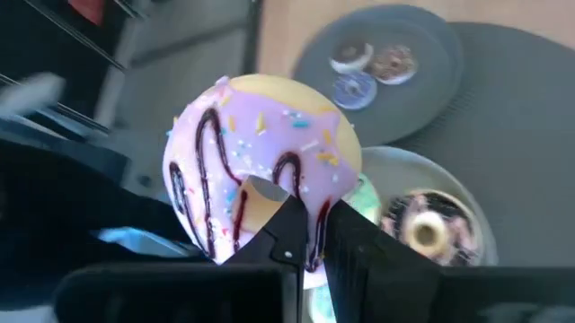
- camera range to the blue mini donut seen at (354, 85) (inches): 14
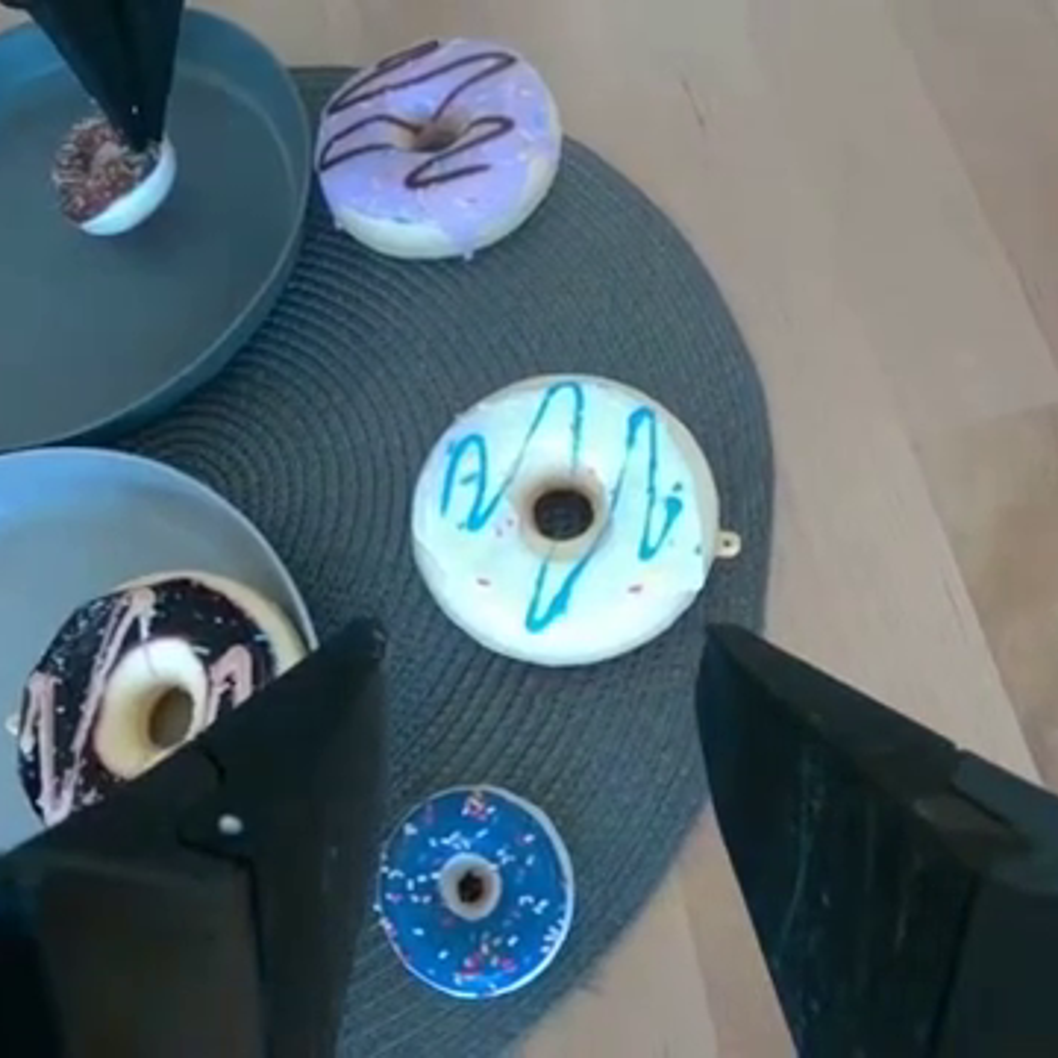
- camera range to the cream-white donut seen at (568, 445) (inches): 10
